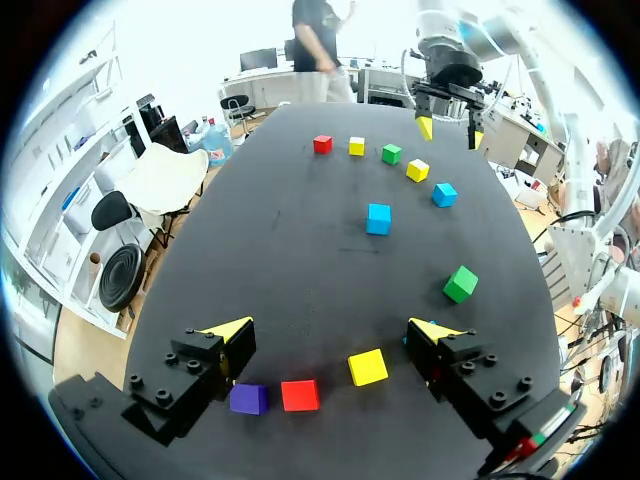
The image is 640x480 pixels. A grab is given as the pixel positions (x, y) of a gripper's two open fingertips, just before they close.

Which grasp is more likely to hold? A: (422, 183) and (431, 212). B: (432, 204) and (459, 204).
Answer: B

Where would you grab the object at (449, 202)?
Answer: [[431, 189], [445, 209]]

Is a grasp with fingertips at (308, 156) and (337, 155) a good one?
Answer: No

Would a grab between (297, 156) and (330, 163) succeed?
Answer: No

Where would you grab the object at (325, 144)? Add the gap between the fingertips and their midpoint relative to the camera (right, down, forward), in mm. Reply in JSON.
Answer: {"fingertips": [[309, 148], [336, 147]], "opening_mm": 60, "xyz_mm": [-16, -213, 430]}

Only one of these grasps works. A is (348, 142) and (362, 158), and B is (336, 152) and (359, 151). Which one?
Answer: A

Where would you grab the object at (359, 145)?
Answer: [[344, 149], [367, 150]]

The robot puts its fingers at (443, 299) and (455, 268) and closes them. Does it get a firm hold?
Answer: Yes

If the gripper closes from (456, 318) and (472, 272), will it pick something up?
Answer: Yes

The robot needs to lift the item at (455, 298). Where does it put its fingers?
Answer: [[432, 293], [479, 283]]

